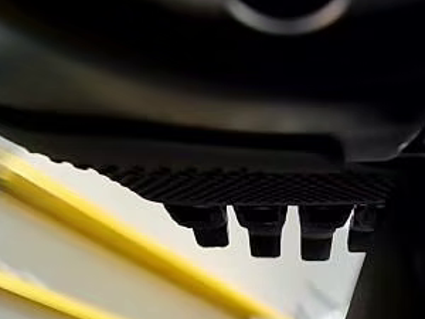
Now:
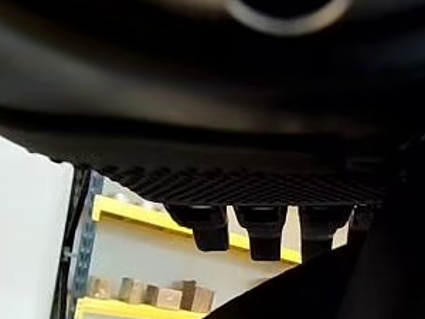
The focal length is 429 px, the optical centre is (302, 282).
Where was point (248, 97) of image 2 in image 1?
on the gripper
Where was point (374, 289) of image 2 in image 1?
on the gripper
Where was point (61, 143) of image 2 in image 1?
on the gripper
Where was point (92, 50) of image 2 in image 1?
on the gripper
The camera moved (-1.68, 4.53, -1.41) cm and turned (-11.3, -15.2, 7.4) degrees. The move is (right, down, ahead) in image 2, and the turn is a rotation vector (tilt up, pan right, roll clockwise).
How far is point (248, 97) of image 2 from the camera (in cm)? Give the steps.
Match in image 1: it moves with the camera, so can't triangulate
Depth ≈ 5.4 cm
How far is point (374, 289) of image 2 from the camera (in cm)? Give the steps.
Match in image 1: it moves with the camera, so can't triangulate
Depth ≈ 6.7 cm
